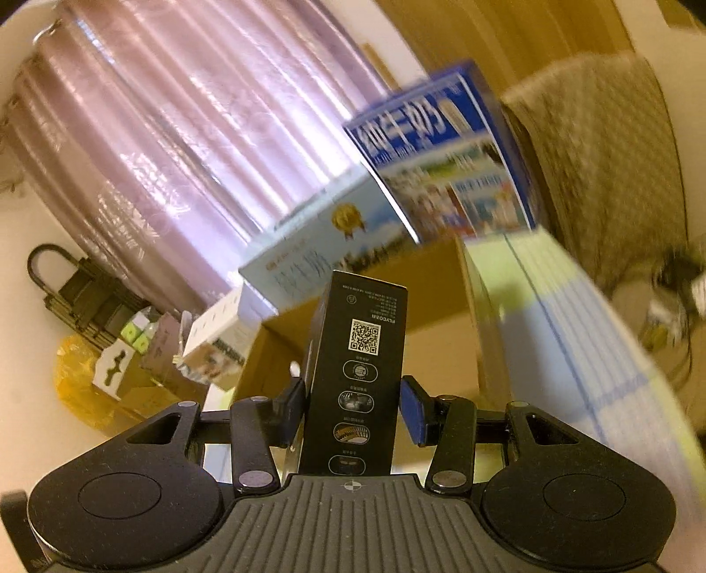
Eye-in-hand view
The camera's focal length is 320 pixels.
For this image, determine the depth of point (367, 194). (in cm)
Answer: 48.2
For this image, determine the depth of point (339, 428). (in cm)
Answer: 11.5
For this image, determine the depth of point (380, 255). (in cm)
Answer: 54.5
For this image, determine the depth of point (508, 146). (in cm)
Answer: 40.4
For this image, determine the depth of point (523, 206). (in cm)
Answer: 44.6
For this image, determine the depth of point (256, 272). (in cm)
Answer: 52.8
